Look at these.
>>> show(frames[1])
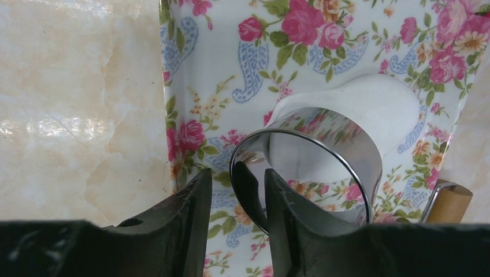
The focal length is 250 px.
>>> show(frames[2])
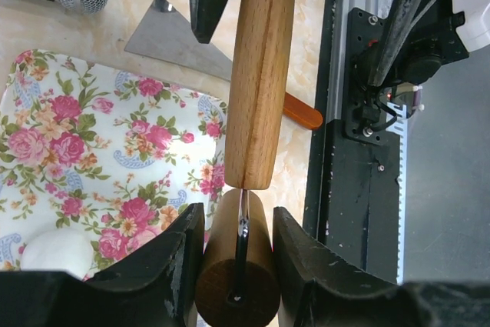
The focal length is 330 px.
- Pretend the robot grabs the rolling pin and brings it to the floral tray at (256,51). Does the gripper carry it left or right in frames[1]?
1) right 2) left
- 2
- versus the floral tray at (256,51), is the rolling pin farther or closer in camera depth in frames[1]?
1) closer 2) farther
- 2
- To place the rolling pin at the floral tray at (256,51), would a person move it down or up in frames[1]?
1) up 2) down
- 1
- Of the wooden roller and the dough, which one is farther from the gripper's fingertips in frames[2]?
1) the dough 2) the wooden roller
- 1
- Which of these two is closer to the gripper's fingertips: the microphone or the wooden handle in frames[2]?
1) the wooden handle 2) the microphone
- 1
